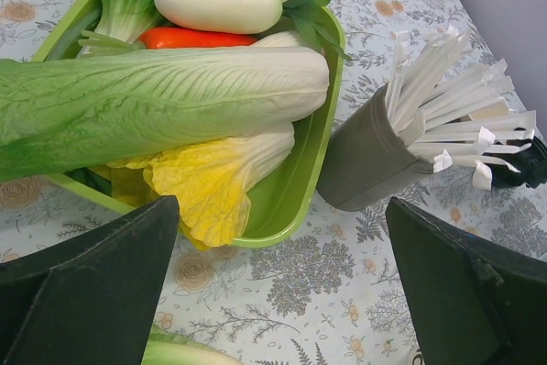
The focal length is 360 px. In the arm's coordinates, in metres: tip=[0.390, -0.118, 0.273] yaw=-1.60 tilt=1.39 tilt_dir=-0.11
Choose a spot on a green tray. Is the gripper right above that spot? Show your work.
Green tray: pixel (281, 197)
Spot straight below the gripper: (185, 290)
Offset right in the image ≈ 0.088 m
Offset up in the image ≈ 0.102 m
Image right, in the arm's axes = (cos(yaw), sin(yaw)) = (cos(-1.60), sin(-1.60)) = (-0.029, -1.000)
Image up, in the arm's axes = (-sin(yaw), cos(yaw)) = (1.000, -0.029)
Move = offset right × image right + offset up × image up = 0.088 × (-0.029, -1.000) + 0.102 × (1.000, -0.029) = (0.099, -0.091) m
New position = tip + move = (0.390, -0.118) + (0.099, -0.091) = (0.489, -0.209) m
Length of the move = √(0.099² + (-0.091)²) = 0.134 m
Lined up (within 0.02 m)? 0.134 ≥ 0.02, so no
